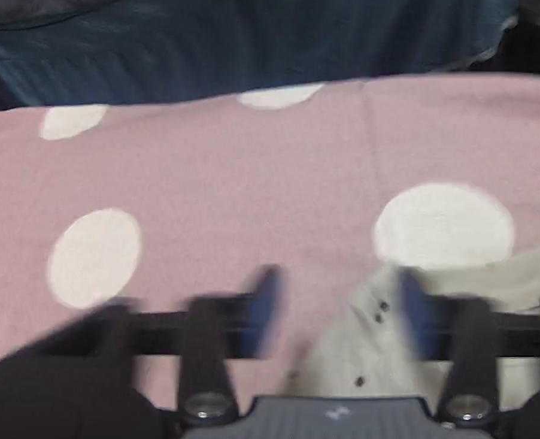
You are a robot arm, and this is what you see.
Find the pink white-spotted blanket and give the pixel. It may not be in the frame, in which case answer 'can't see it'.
<213, 166>
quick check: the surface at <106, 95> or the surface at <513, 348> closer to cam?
That's the surface at <513, 348>.
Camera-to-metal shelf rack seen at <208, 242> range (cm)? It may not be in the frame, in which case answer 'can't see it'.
can't see it
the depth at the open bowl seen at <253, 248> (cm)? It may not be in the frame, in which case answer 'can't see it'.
can't see it
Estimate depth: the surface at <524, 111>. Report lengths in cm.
It's 23.3 cm away.
